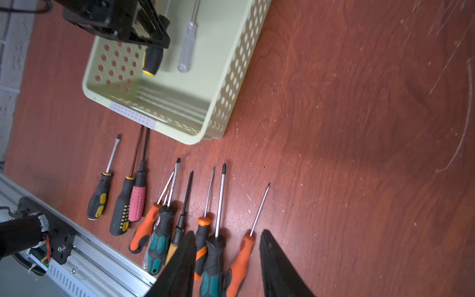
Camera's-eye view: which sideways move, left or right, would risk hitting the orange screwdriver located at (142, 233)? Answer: left
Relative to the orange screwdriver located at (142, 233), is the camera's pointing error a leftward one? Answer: no
